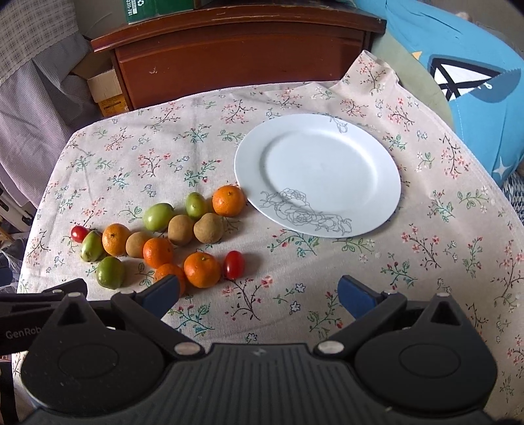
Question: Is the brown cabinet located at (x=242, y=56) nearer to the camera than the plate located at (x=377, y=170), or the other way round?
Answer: the plate

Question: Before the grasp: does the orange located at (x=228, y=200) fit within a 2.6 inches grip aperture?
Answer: yes

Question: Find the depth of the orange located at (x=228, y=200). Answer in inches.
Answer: 9.4 inches

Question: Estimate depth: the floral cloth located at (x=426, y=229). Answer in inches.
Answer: 9.4 inches

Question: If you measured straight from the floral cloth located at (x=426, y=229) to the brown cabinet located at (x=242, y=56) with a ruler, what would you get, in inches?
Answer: 14.8 inches

